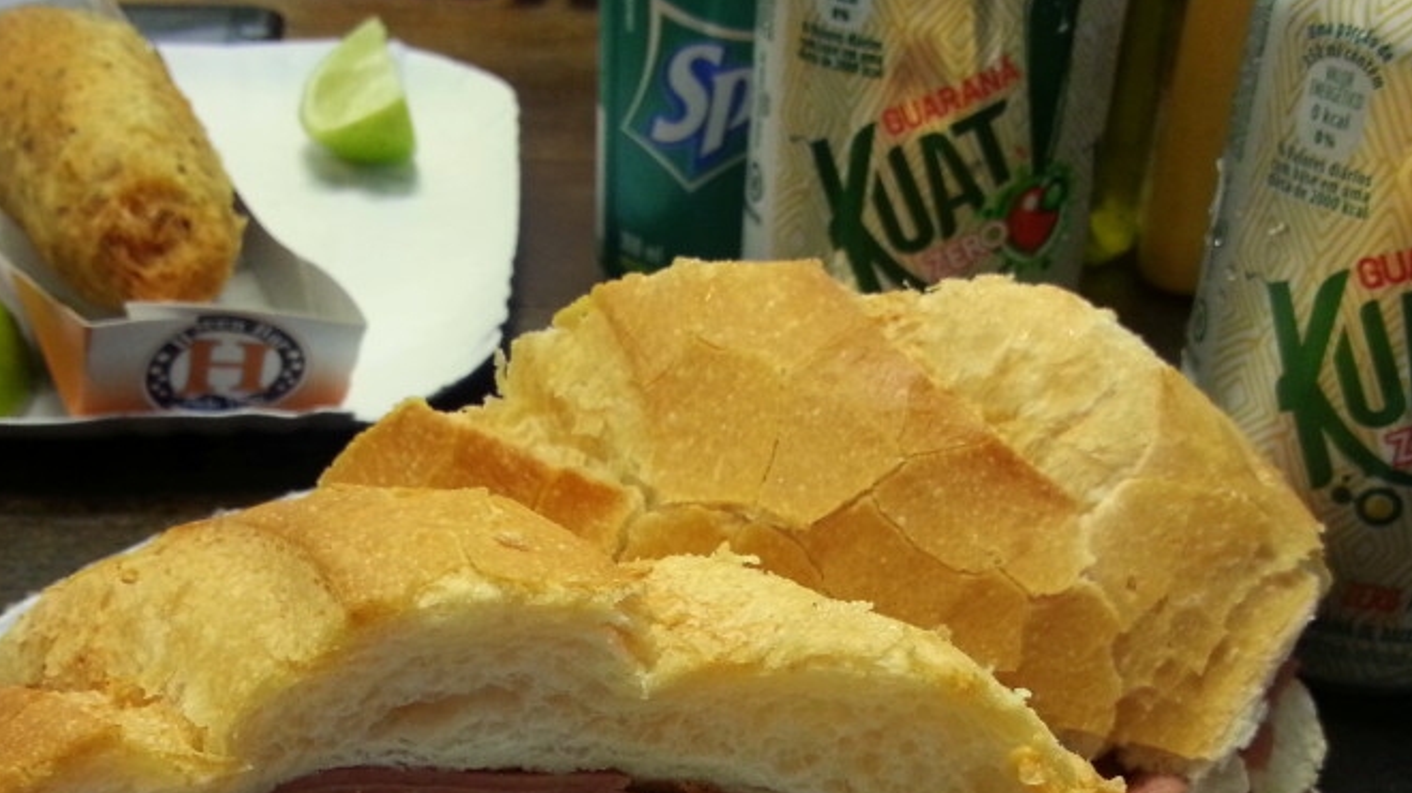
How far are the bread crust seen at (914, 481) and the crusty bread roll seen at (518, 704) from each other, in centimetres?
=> 6.8 centimetres
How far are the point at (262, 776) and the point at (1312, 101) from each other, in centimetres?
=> 15.8 centimetres
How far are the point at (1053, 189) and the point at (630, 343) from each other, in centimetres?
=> 8.7 centimetres
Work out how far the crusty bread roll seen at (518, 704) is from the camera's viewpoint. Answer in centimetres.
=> 23.8 centimetres
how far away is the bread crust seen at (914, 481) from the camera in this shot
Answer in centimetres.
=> 28.3 centimetres
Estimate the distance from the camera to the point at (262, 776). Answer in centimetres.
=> 23.9 centimetres
